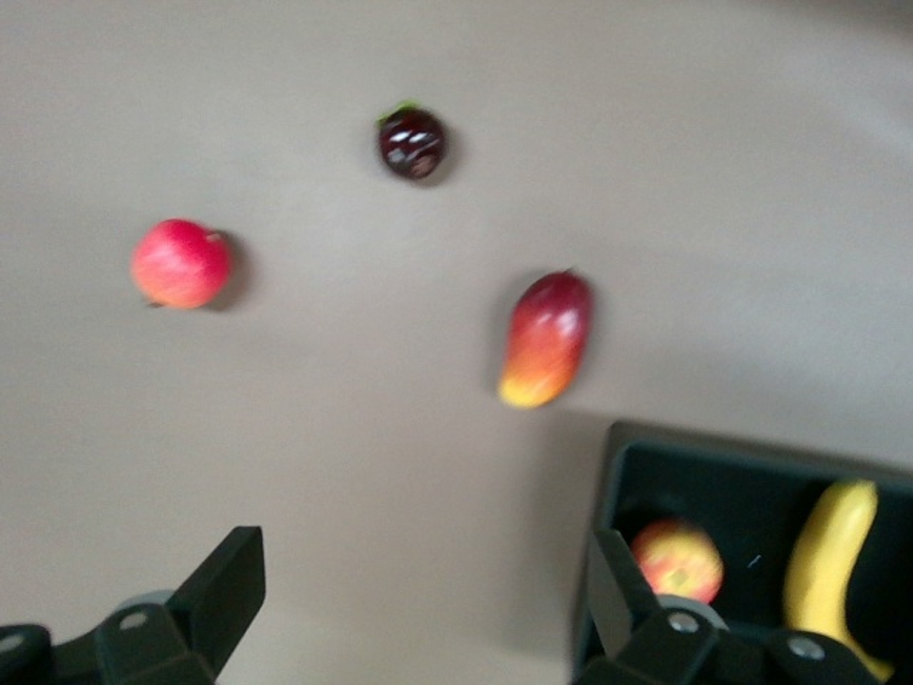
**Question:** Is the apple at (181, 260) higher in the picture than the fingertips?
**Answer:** yes

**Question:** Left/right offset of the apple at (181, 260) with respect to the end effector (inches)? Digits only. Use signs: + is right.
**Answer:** -9.0

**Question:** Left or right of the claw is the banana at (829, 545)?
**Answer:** right

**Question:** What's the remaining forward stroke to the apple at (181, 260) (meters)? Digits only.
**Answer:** 0.318

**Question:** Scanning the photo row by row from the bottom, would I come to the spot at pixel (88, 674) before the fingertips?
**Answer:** yes

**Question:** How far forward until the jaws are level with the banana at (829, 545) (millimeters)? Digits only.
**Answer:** 281

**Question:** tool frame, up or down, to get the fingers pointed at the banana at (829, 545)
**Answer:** down

